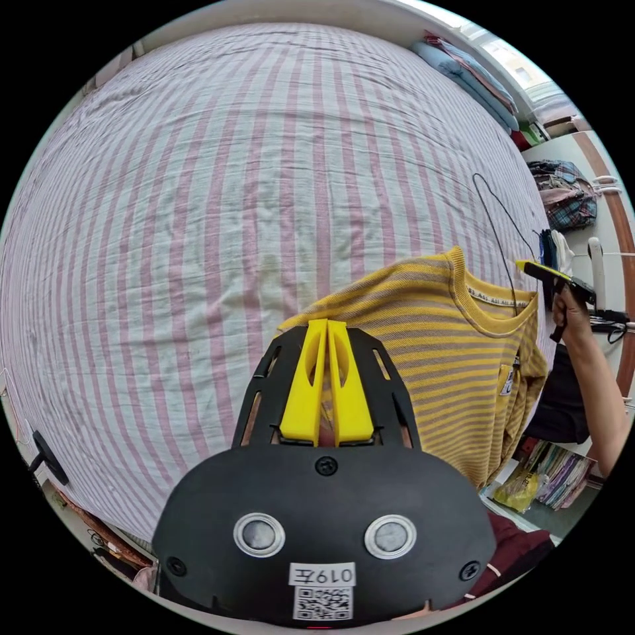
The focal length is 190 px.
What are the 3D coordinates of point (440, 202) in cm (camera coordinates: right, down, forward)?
(14.6, -14.6, 17.1)

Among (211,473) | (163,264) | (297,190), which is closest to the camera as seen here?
(211,473)

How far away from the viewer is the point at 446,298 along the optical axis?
171mm

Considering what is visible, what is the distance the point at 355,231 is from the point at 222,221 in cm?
11.5

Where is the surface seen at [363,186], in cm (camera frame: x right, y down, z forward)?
(4.3, -13.5, 15.3)

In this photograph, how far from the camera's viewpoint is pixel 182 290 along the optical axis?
12.3 centimetres

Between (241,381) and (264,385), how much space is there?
0.253 ft

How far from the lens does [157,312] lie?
118 millimetres

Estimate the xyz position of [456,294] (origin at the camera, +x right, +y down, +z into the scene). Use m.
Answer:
(0.147, -0.031, 0.169)

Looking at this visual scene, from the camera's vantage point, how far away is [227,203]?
126mm

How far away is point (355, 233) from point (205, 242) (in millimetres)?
129

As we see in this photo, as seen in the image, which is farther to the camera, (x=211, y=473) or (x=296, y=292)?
(x=296, y=292)

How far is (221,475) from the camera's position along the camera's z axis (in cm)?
4.1

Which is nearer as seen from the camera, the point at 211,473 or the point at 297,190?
the point at 211,473

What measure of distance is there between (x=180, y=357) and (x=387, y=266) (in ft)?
0.629

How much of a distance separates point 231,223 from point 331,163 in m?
0.113

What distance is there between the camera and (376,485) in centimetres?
4.0

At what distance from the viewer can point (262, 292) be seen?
14.1 centimetres

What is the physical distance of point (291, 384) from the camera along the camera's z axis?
3.10 inches

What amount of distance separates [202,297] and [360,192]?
0.171 meters

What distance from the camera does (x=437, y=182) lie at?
0.169 meters

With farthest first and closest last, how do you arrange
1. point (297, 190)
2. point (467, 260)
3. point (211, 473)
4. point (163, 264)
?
point (467, 260), point (297, 190), point (163, 264), point (211, 473)
